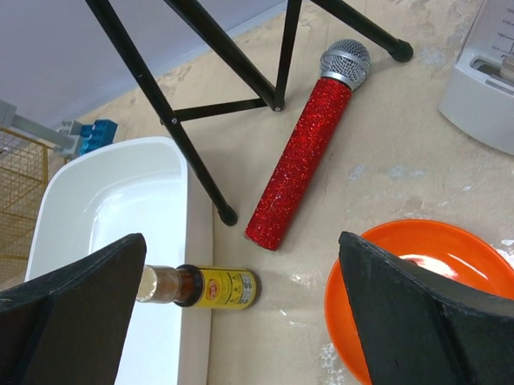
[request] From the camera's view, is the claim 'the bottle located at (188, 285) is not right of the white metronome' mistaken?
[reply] no
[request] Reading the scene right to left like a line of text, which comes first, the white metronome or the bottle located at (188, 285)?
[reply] the white metronome
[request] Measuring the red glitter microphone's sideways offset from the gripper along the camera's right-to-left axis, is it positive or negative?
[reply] negative
